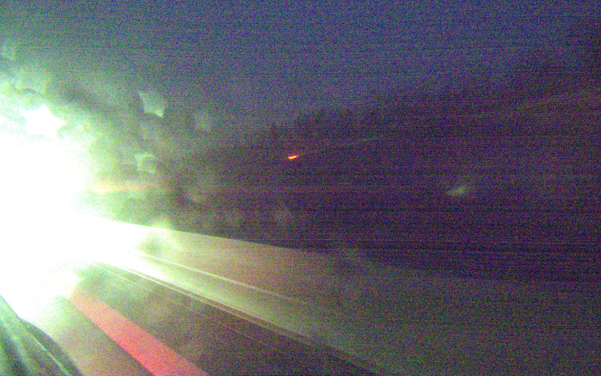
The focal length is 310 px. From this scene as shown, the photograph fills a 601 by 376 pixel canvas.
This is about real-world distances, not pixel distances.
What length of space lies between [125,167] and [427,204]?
42668mm

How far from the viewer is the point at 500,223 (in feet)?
10.0

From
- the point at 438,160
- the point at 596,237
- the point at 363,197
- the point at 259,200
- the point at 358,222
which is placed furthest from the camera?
the point at 438,160

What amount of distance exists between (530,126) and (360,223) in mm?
29561

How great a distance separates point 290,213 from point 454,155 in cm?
2475

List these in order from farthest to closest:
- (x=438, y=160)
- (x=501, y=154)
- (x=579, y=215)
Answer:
(x=438, y=160) → (x=501, y=154) → (x=579, y=215)

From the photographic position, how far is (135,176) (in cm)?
3988

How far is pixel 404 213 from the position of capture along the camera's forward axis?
382 centimetres

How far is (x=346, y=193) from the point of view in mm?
4888

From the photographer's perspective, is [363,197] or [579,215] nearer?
[579,215]

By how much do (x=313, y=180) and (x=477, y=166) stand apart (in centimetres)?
2195

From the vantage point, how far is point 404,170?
27.3 metres

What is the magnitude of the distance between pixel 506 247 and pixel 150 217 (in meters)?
6.71

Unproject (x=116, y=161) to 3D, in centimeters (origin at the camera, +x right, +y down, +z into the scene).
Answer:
(-2291, -326, 3868)

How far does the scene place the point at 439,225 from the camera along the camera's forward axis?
3324 mm

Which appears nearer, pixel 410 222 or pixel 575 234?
pixel 575 234

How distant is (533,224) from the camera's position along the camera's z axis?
2939mm

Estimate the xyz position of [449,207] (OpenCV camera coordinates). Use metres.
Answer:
(1.71, 0.22, 3.62)

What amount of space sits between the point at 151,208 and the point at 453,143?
26.0 m

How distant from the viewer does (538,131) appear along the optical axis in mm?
23980

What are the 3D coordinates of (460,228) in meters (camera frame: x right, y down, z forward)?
(1.57, 0.38, 3.09)

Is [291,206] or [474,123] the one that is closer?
[291,206]

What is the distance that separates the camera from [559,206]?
3071 millimetres
